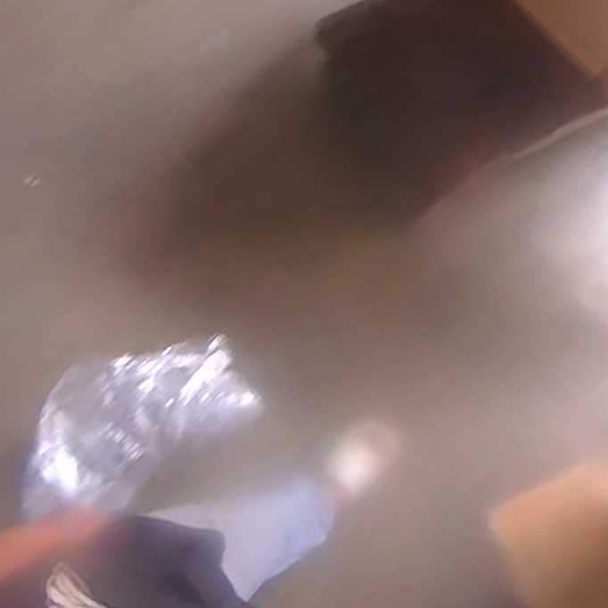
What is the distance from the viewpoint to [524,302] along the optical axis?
1.709 m

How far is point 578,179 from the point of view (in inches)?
70.05

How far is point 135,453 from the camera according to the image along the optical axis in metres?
1.517

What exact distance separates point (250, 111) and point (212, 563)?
56.30 inches

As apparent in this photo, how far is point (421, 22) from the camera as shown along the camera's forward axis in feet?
5.819

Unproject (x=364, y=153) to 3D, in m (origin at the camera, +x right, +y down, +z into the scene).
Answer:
(0.171, -0.426, 1.791)

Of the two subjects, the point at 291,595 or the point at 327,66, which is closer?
the point at 291,595

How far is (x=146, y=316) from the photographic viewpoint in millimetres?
1709

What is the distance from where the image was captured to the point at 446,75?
175.5 centimetres

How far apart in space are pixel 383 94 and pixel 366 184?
0.882 feet

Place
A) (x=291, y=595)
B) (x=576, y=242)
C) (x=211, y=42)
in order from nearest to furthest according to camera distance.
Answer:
(x=291, y=595), (x=576, y=242), (x=211, y=42)

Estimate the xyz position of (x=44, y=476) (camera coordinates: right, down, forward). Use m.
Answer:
(-0.588, 0.391, 1.430)

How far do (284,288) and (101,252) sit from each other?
53.1 centimetres

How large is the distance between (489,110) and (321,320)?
724mm

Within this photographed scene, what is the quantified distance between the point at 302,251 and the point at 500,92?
0.679 metres

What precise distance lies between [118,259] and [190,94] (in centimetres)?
90.9

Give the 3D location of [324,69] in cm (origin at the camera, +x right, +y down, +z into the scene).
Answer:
(6.1, -68.4, 184.7)

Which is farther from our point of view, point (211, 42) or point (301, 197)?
point (211, 42)

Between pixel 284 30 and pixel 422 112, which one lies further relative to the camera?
pixel 284 30

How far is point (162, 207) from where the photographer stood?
1.790m

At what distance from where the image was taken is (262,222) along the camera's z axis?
5.830ft

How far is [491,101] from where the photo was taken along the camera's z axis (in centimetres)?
169.8

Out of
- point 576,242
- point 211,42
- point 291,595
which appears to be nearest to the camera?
point 291,595
